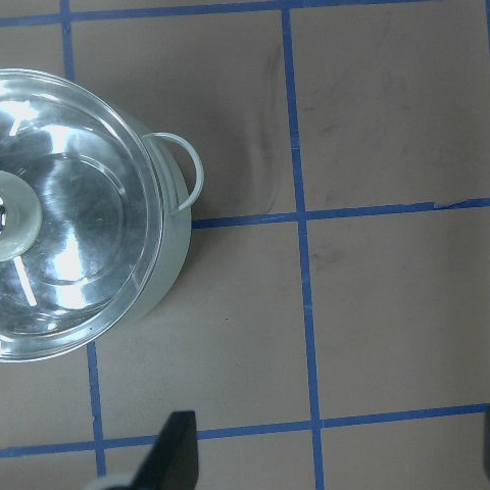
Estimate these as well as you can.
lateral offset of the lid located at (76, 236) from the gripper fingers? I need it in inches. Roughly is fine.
left by 10

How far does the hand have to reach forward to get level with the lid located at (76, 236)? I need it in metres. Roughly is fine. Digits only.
0.33

